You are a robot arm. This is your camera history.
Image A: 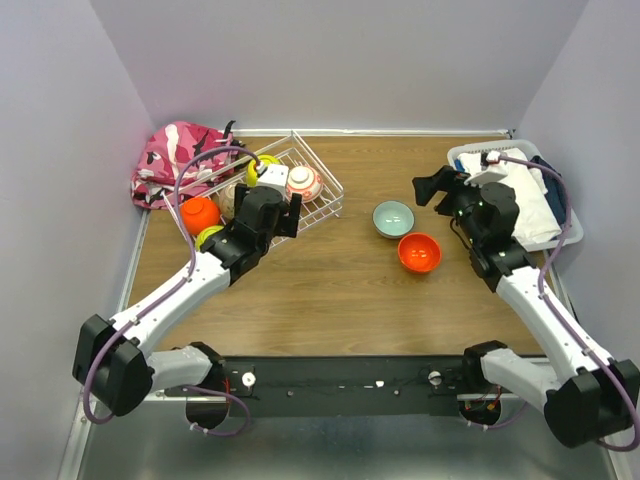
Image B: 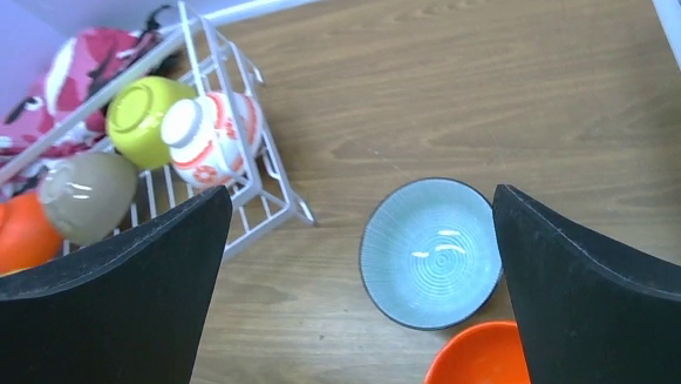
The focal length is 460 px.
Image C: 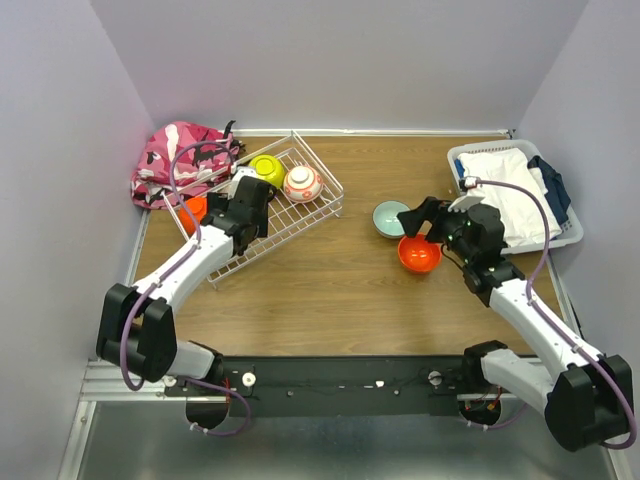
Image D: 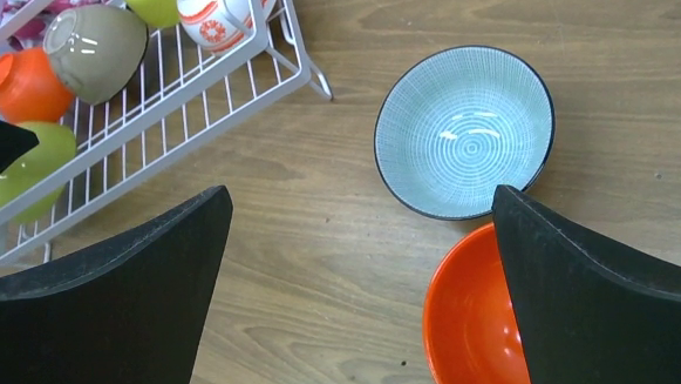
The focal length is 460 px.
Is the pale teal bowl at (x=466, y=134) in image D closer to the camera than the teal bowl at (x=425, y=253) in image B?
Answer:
yes
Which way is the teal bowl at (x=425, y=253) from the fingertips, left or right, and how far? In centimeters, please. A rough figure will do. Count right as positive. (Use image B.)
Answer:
+5
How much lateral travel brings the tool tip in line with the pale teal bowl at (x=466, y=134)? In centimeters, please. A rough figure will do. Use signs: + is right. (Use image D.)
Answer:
+7
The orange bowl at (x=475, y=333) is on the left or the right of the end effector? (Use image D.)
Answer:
right
